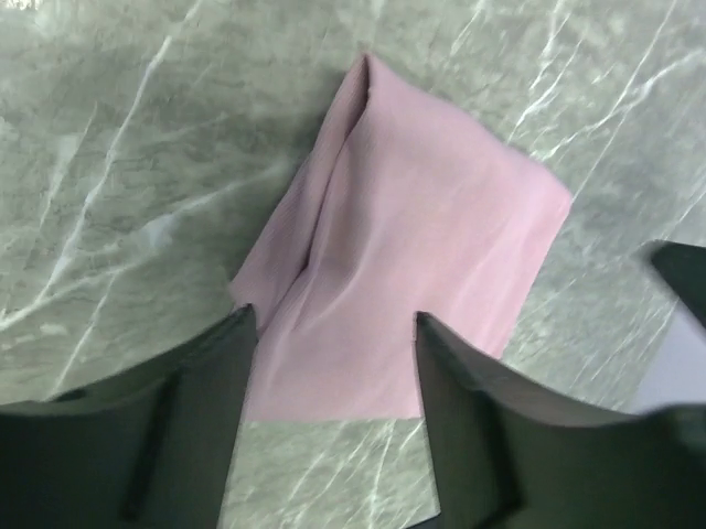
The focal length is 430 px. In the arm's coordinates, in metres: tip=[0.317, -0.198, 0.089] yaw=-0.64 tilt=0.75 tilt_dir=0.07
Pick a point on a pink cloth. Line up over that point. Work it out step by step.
Pink cloth: pixel (408, 214)
Spot straight below the gripper: (252, 254)
Gap right in the picture ≈ 0.069 m
Gap up in the picture ≈ 0.015 m
Picture right, in the arm's axes = (cos(yaw), sin(yaw)) = (cos(-0.64), sin(-0.64)) = (0.802, -0.597)
Picture up, in the arm's axes = (-sin(yaw), cos(yaw)) = (0.597, 0.802)
Move = gap right * picture right + gap up * picture up = 0.069 * (0.802, -0.597) + 0.015 * (0.597, 0.802) = (0.064, -0.029) m
Target = tip + move = (0.317, -0.198) + (0.064, -0.029) = (0.381, -0.227) m
Length of the move = sqrt(0.064^2 + (-0.029)^2) = 0.070 m
Lined up to begin with (within 0.02 m)? 0.070 >= 0.02, so no
